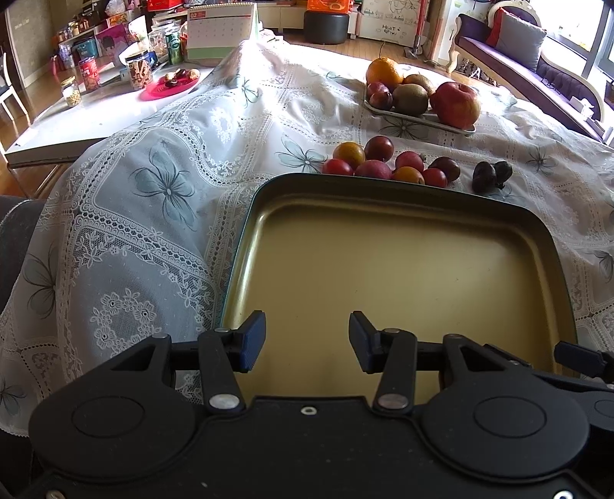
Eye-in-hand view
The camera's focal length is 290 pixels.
Estimate the distance between the camera and the spot at x=523, y=143. Round it. Write numbers in words.
Answer:
thirty-seven centimetres
Estimate the distance between the camera and the spot at x=408, y=288. Round it. Write numbers in words.
Answer:
twenty-three centimetres
Estimate the distance between the camera and the spot at x=444, y=150. Round it. Write numbers in words.
Answer:
thirty-seven centimetres
Estimate the distance between the camera and the spot at x=116, y=78. Round it. Write numbers in words.
Answer:
seventy-eight centimetres
